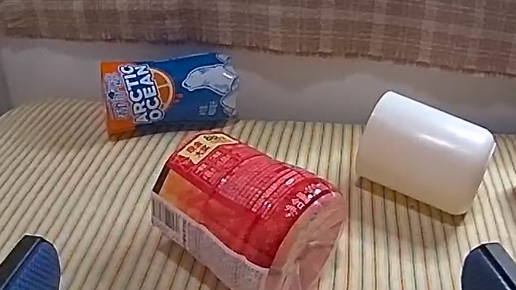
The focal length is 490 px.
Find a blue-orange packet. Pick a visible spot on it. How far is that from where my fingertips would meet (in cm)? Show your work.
Where the fingertips would meet: pixel (255, 235), depth ~ 13.1 cm
Blue-orange packet: pixel (184, 92), depth ~ 42.5 cm
Ahead = object depth - fingertip depth = 42.5 - 13.1 = 29.4 cm
Right of the fingertips ~ -6.2 cm
Down from the fingertips ~ -4.7 cm
Distance = sqrt(ahead**2 + right**2 + down**2) = sqrt(29.4**2 + (-6.2)**2 + (-4.7)**2) = 30.4 cm
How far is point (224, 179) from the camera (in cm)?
27.1
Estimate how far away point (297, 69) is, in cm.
47.1
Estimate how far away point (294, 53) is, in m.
0.46
